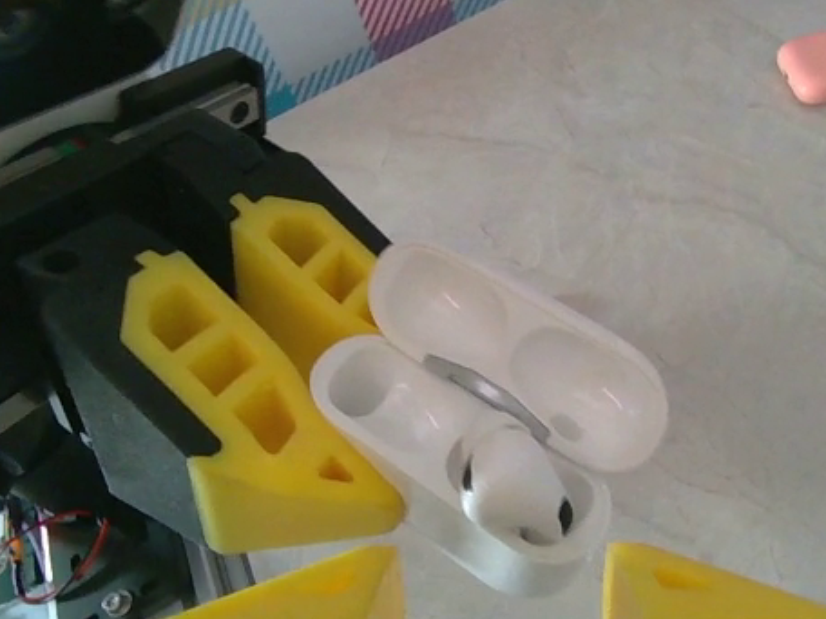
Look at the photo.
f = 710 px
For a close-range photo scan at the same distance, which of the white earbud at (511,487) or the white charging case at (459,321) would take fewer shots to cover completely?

the white earbud

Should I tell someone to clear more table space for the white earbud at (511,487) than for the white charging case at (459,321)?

no

